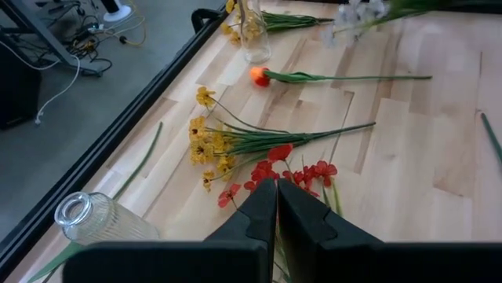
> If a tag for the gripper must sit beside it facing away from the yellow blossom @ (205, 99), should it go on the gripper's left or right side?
right
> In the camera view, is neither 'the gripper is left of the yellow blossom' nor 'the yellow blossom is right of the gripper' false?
no
